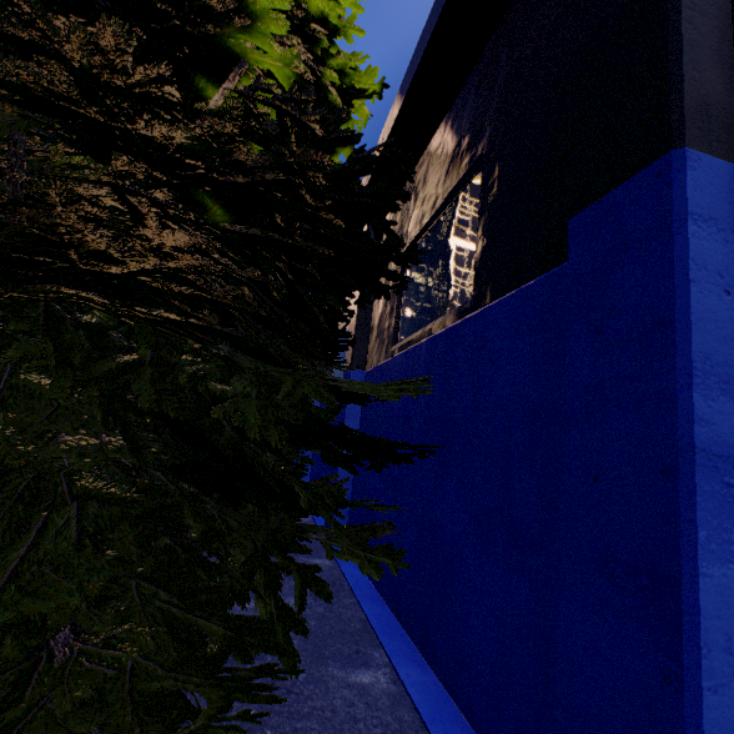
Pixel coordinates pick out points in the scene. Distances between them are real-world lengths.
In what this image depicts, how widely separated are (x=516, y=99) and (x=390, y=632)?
8.32m

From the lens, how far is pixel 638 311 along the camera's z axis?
8.65 ft

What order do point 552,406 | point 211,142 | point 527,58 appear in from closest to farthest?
point 211,142
point 552,406
point 527,58

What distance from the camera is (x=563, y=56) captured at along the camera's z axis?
475 centimetres

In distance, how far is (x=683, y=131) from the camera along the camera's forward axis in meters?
2.57

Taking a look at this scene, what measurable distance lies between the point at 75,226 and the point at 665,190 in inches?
127

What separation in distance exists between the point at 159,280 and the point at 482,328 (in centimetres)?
473

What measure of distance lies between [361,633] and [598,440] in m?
5.47

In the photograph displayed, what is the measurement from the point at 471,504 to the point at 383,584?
12.3 feet

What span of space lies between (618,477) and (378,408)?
7.66m

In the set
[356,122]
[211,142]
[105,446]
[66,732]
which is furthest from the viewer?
[356,122]

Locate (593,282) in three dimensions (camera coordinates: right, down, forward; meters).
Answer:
(1.72, -0.64, 3.06)

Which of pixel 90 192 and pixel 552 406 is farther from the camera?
pixel 552 406

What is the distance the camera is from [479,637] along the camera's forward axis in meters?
4.58

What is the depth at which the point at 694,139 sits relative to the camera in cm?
258

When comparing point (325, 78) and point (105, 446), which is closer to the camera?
point (105, 446)

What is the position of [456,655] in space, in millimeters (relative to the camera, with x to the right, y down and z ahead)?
(1105, 3577, 4986)

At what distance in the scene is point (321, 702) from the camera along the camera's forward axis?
464 cm

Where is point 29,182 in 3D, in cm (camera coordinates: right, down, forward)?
(-177, -96, 206)

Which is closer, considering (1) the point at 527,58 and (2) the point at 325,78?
(2) the point at 325,78

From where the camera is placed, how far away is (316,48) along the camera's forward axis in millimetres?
4166

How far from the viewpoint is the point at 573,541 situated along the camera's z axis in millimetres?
2861

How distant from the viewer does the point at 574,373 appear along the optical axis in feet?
10.2
